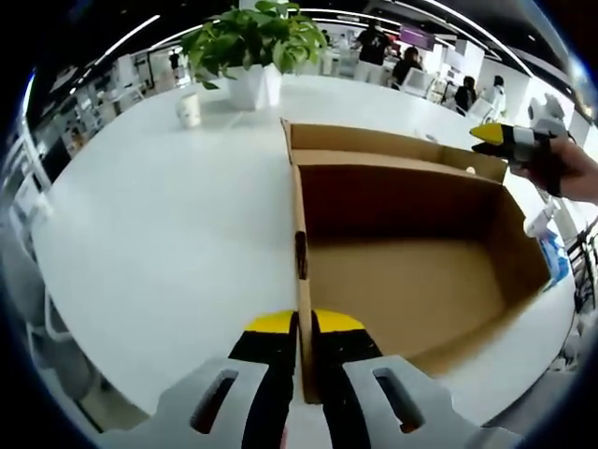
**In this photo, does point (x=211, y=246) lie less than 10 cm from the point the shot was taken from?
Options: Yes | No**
No

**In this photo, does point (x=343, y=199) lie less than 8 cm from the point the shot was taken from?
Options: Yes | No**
No

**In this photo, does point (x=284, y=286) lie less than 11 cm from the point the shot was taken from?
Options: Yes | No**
No

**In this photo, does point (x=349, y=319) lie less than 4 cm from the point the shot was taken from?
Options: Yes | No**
No

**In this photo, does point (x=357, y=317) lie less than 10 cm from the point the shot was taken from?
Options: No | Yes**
No

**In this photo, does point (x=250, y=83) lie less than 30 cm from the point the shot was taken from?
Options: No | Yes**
No

